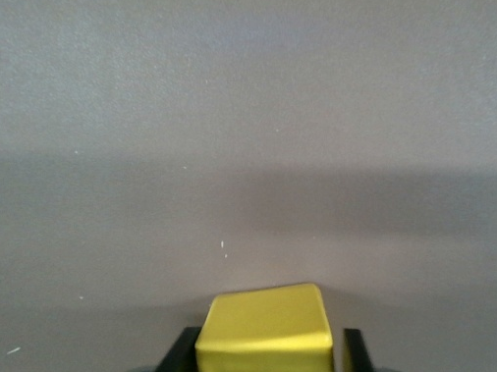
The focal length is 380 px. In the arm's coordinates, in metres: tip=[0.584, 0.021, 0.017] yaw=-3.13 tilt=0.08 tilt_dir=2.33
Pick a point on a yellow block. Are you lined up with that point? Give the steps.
Yellow block: pixel (266, 350)
Where the gripper would land: (275, 348)
Error right in the image ≈ -0.003 m
Error up in the image ≈ 0.013 m
Image right, in the arm's axes = (cos(yaw), sin(yaw)) = (cos(-3.13), sin(-3.13)) = (-1.000, -0.012)
Image up, in the arm's axes = (-sin(yaw), cos(yaw)) = (0.012, -1.000)
Move = error right × image right + error up × image up = -0.003 × (-1.000, -0.012) + 0.013 × (0.012, -1.000) = (0.003, -0.013) m
Goal = tip + move = (0.584, 0.021) + (0.003, -0.013) = (0.587, 0.008) m
Distance to move = √(0.003² + (-0.013)²) = 0.013 m
Lined up (within 0.02 m)? 0.013 < 0.02, so yes
